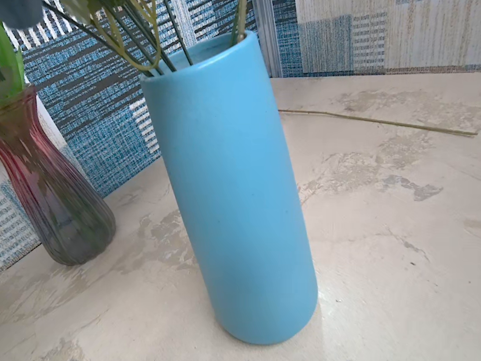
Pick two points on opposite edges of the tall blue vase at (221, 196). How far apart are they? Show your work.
Physical size ~ 7.8 cm
Edge pixels: (179, 209), (293, 176)
Apparent size = sqrt((293 - 179)**2 + (209 - 176)**2) = 119 px
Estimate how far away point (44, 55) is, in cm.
48.7
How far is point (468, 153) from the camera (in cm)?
35.1
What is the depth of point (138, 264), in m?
0.392
